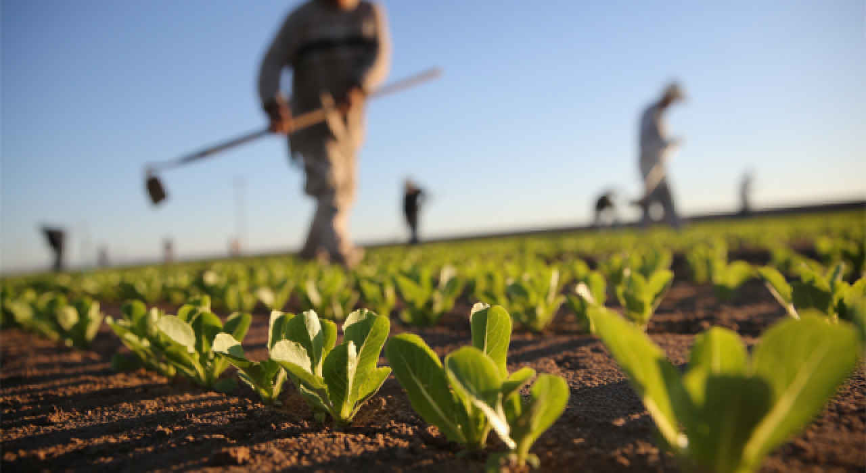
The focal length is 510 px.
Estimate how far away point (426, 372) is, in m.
0.93
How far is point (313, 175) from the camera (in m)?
3.32
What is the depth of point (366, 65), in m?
3.17
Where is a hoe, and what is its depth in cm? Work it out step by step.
Pixel: (298, 124)
Endpoints: (147, 182), (438, 70)
Apparent span = sqrt((438 - 147)**2 + (182 - 70)**2) = 312 px
Actual span ~ 182.3 cm
Depth = focal length * actual span / apparent span = 510 * 182.3 / 312 = 298.0 cm
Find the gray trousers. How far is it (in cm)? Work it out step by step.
Pixel: (330, 197)
Endpoints: (327, 138), (331, 260)
Apparent span = sqrt((331 - 327)**2 + (260 - 138)**2) = 122 px
Actual span ~ 78.9 cm
Depth = focal length * actual span / apparent span = 510 * 78.9 / 122 = 329.8 cm
